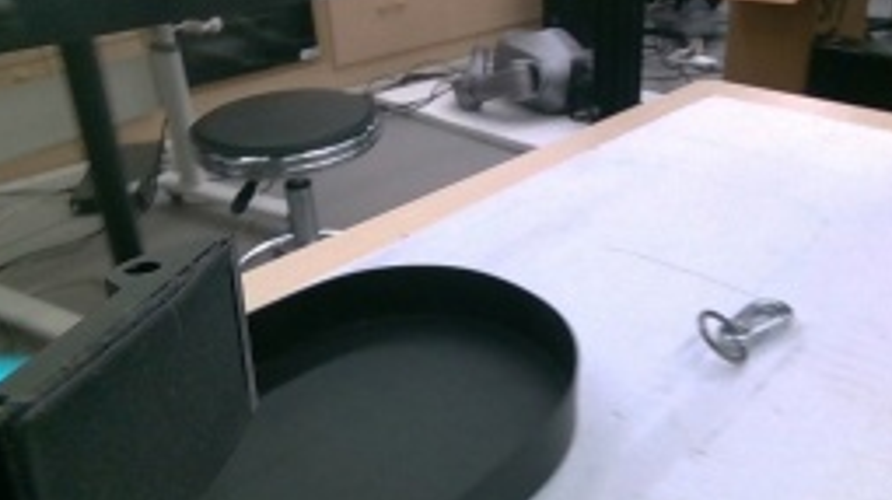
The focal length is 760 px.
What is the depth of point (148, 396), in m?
0.071
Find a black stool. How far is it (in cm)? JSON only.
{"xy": [285, 131], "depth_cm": 124.9}
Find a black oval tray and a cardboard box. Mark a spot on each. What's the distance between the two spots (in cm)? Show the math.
Black oval tray: at (494, 333), depth ≈ 38.1 cm
Cardboard box: at (774, 1), depth ≈ 222.1 cm
Difference in the image plane ≈ 101.5 cm
Depth difference = 222.1 - 38.1 = 184.0 cm
Straight-line distance = sqrt(difference in the image plane^2 + depth difference^2) = sqrt(101.5^2 + 184.0^2) = 210.1 cm
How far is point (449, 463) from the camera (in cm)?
30.6
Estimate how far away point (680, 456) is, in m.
0.308
